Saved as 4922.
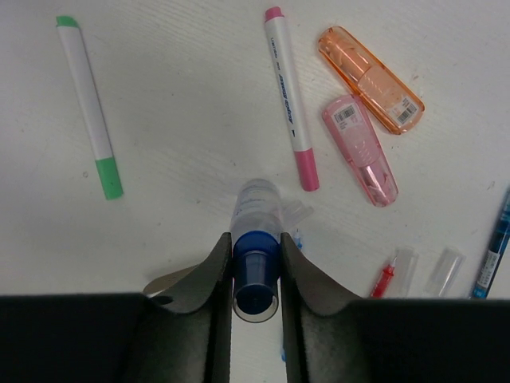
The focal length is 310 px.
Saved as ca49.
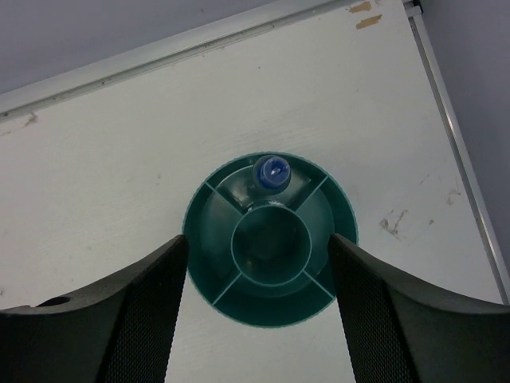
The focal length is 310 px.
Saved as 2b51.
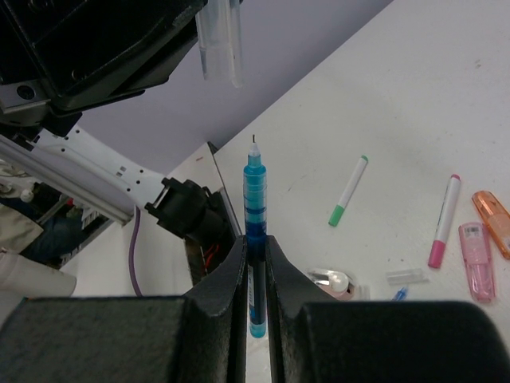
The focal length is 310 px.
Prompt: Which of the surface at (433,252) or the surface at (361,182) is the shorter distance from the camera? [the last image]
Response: the surface at (433,252)

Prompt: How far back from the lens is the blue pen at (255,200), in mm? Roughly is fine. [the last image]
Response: 125 mm

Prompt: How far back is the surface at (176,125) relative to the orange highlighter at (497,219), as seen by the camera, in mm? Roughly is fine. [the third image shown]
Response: 414 mm

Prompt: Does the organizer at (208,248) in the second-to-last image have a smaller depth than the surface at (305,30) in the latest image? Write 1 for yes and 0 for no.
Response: 1

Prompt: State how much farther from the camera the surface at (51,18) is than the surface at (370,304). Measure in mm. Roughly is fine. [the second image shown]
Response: 182 mm

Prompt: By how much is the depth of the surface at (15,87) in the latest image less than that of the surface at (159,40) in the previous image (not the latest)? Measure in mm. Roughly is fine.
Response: 237 mm

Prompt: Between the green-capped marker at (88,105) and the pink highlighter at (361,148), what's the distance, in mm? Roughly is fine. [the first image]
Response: 189 mm

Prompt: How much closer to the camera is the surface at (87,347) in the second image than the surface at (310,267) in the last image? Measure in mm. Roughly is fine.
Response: 382 mm

